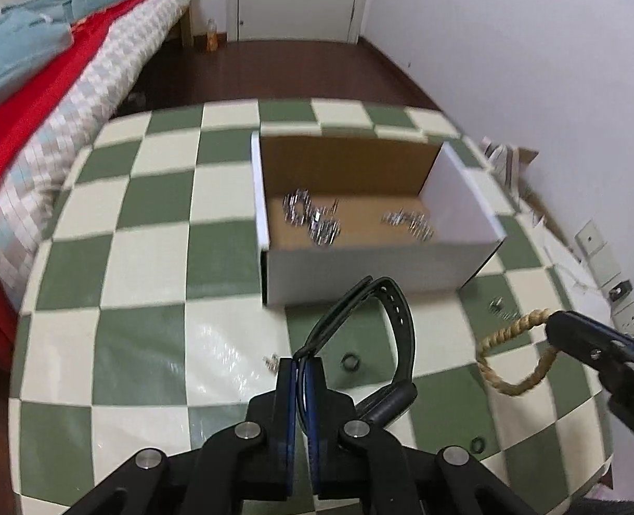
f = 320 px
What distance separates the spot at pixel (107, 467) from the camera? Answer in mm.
As far as I can tell, the spot at pixel (107, 467) is 145 mm from the camera.

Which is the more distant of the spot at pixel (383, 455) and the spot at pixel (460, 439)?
Of the spot at pixel (383, 455) and the spot at pixel (460, 439), the one sitting further away is the spot at pixel (460, 439).

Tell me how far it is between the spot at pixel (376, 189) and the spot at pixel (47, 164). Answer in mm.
Straight-line distance, the spot at pixel (376, 189) to the spot at pixel (47, 164): 428 mm.

